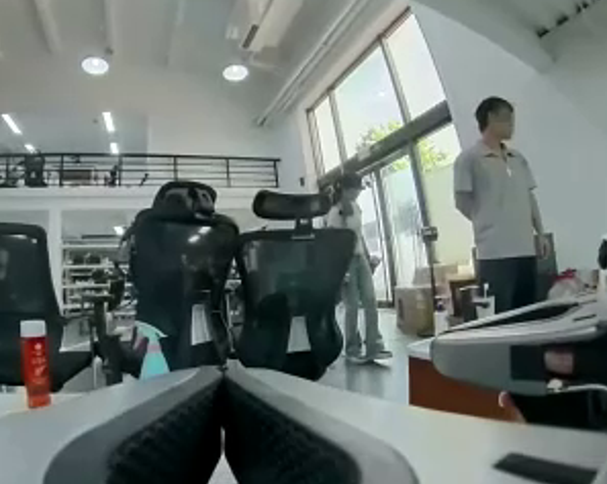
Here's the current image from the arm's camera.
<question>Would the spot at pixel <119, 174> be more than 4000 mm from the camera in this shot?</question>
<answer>yes</answer>
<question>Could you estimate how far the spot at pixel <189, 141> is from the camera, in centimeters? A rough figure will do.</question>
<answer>roughly 564 cm</answer>
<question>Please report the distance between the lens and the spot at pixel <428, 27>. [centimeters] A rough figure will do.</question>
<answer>roughly 348 cm</answer>
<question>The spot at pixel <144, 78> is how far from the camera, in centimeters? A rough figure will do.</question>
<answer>roughly 504 cm</answer>
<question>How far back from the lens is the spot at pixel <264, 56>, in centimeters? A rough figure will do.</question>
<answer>roughly 530 cm</answer>
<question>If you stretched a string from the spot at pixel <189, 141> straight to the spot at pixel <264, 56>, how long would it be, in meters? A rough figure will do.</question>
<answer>roughly 2.27 m</answer>
